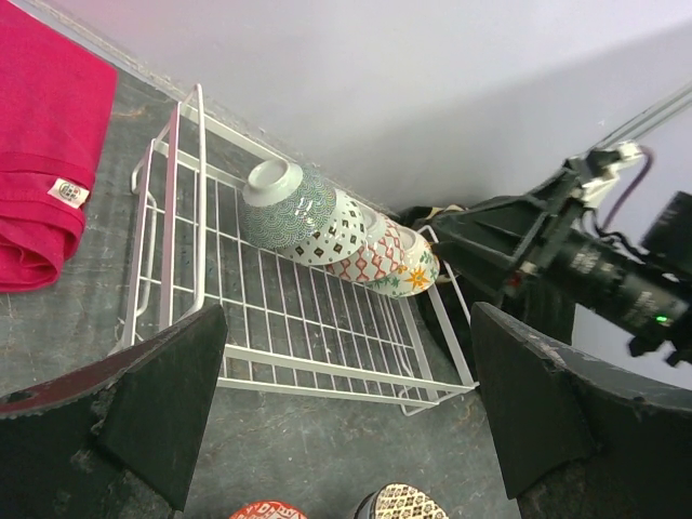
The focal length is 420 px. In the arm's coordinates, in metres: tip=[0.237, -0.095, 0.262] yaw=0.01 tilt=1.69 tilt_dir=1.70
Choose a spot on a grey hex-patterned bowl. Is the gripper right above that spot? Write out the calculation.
Grey hex-patterned bowl: at (289, 200)
Where the gripper would land: (70, 508)
Gap right in the picture ≈ 0.046 m
Gap up in the picture ≈ 0.270 m
Picture right, in the arm's axes = (cos(yaw), sin(yaw)) = (cos(0.01), sin(0.01)) = (1.000, 0.010)
Picture up, in the arm's axes = (-sin(yaw), cos(yaw)) = (-0.010, 1.000)
Move = gap right · picture right + gap up · picture up = 0.046 · (1.000, 0.010) + 0.270 · (-0.010, 1.000) = (0.043, 0.270) m
New position = tip + move = (0.237, -0.095) + (0.043, 0.270) = (0.280, 0.175) m
Length of the move = √(0.043² + 0.270²) = 0.273 m
Lined up (within 0.02 m)? 0.273 ≥ 0.02, so no
